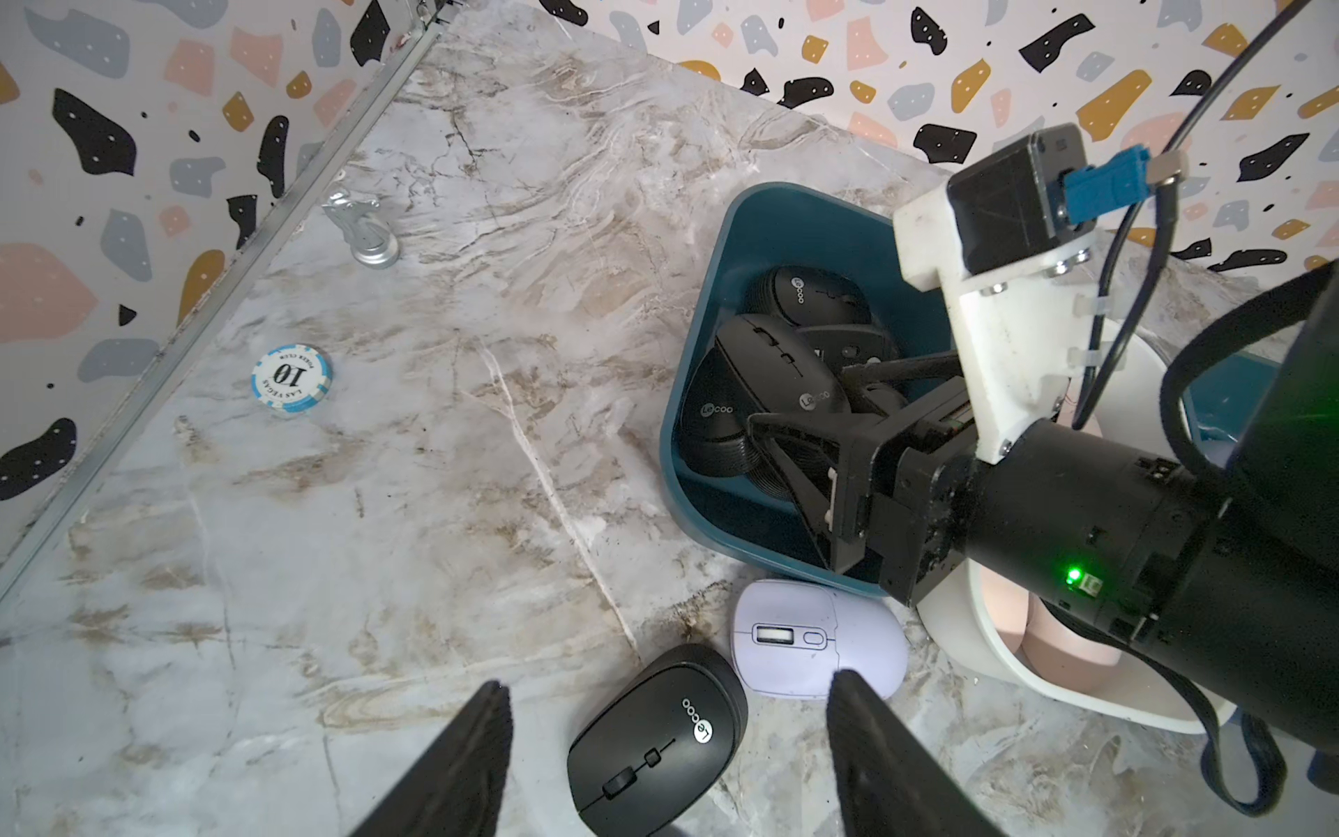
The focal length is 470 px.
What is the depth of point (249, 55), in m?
0.333
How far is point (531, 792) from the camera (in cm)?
23.7
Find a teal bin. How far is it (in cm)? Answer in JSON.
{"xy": [788, 224], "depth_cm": 33.9}
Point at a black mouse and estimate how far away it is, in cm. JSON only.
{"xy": [657, 745], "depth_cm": 22.8}
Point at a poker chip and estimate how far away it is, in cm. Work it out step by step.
Pixel: (290, 376)
Edge pixels: (285, 346), (297, 412)
Apparent size = √((297 - 285)² + (412 - 346)²) = 67 px
Actual size ≈ 4.1 cm
Distance = focal length · actual size / apparent size = 470 · 4.1 / 67 = 28.8 cm
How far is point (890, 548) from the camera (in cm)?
18.1
